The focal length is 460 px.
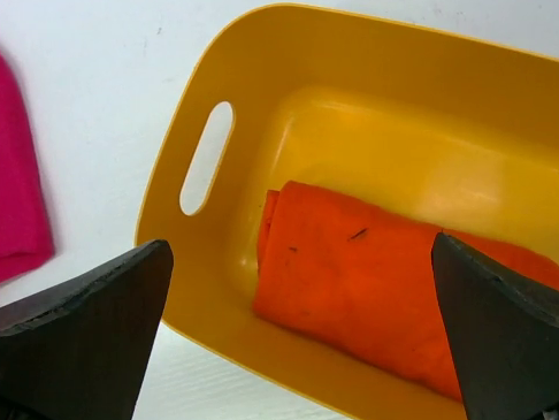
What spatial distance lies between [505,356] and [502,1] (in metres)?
0.35

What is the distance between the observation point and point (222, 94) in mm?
302

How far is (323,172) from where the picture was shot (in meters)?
0.36

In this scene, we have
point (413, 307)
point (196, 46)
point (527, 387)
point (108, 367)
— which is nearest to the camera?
point (527, 387)

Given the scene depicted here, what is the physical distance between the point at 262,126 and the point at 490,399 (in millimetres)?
291

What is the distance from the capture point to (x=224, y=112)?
399mm

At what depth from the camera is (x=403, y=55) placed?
27.8 cm

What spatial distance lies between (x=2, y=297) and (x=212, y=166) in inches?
9.07

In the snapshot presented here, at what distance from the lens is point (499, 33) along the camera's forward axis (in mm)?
342

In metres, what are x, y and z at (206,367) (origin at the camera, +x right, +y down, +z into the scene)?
(-0.058, 0.127, 0.378)

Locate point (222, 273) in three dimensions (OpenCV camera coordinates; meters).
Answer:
(-0.044, 0.049, 0.362)

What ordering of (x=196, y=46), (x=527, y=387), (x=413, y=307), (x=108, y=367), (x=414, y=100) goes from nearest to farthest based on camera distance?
(x=527, y=387) < (x=108, y=367) < (x=413, y=307) < (x=414, y=100) < (x=196, y=46)

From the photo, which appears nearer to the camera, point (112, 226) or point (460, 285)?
point (460, 285)

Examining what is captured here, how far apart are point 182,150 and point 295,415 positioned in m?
0.22

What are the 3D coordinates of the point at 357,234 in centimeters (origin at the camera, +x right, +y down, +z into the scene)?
(5.3, 1.6, 30.9)

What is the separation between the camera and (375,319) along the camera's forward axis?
29.9 centimetres

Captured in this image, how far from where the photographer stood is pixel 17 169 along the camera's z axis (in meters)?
0.43

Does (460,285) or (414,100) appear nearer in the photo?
(460,285)

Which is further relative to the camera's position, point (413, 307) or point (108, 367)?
point (413, 307)

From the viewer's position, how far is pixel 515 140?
31.7 cm

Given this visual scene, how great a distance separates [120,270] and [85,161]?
347 mm

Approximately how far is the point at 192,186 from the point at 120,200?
0.07 metres

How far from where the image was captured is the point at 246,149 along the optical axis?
0.36 meters
